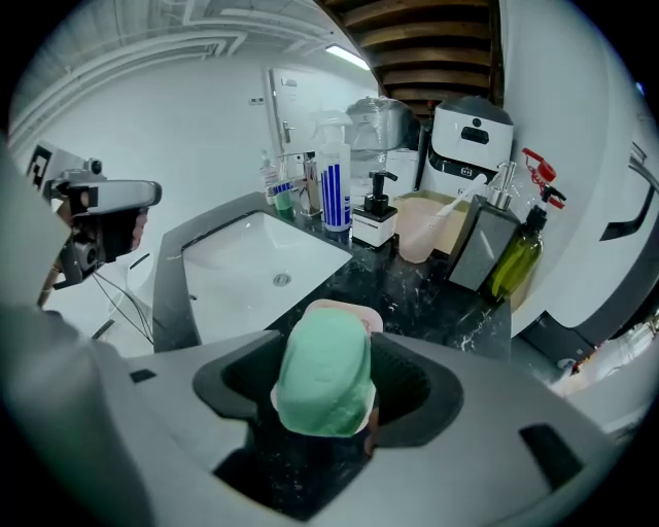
Where in the image do you see the white sink, and how far from the camera (in cm)?
Answer: <253, 257>, 34.3 cm
Where in the image can you see a pink dish?
Answer: <373, 318>
is the camera less than 64 cm away from point <402, 143>
Reply YES or NO.
Answer: NO
point <270, 200> or point <285, 278> nearer to camera
Answer: point <285, 278>
Determine whether the black tabletop near <438, 304> is positioned at a distance of less than 11 cm from the camera. Reply YES or NO.
Answer: NO
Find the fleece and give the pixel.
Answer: no fleece in view
